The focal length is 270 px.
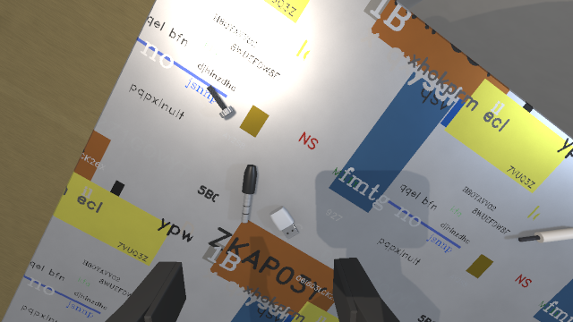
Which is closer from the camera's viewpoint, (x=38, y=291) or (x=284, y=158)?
(x=284, y=158)

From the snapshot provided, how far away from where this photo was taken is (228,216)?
25.2cm

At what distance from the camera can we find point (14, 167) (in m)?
1.202

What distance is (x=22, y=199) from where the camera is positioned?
1.238 meters

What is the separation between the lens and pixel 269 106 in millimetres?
228

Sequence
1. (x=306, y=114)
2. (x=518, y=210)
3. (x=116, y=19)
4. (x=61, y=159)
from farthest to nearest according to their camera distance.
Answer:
(x=61, y=159), (x=116, y=19), (x=518, y=210), (x=306, y=114)

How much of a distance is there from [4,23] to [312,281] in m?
1.529

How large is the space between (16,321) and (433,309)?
0.435m

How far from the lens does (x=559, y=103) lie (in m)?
0.786

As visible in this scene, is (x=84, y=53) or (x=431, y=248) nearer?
(x=431, y=248)

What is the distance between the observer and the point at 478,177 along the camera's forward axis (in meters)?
0.244

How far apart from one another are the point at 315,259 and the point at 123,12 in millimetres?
1230

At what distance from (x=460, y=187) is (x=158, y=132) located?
274mm

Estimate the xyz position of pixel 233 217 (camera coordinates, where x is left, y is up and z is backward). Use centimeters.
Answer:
(5.0, -5.3, -25.3)

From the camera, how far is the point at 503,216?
0.831 ft

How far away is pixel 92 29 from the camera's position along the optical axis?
1063mm

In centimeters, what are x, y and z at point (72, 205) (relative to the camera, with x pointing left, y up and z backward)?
(19.9, -4.1, -24.9)
